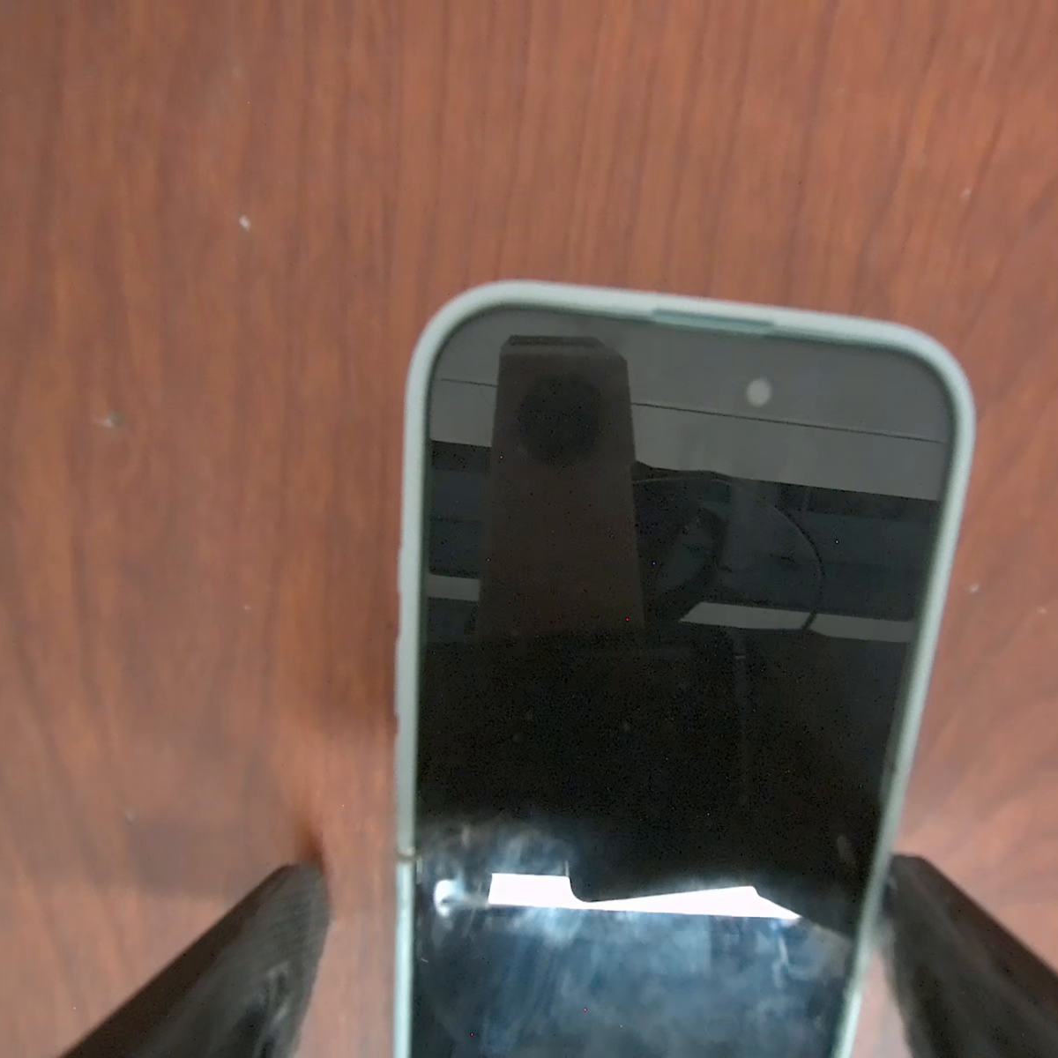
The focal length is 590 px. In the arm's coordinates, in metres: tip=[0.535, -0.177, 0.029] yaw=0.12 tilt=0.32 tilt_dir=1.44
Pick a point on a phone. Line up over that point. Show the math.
Phone: pixel (686, 472)
Spot straight below the gripper: (609, 875)
Gap right in the picture ≈ 0.010 m
Gap up in the picture ≈ 0.060 m
Picture right, in the arm's axes = (cos(yaw), sin(yaw)) = (cos(0.12), sin(0.12)) = (0.993, 0.120)
Picture up, in the arm's axes = (-sin(yaw), cos(yaw)) = (-0.120, 0.993)
Move = gap right · picture right + gap up · picture up = 0.010 · (0.993, 0.120) + 0.060 · (-0.120, 0.993) = (0.003, 0.061) m
New position = tip + move = (0.535, -0.177) + (0.003, 0.061) = (0.538, -0.116) m
Distance to move = √(0.003² + 0.061²) = 0.061 m
Lined up to begin with (within 0.02 m)? 0.061 ≥ 0.02, so no
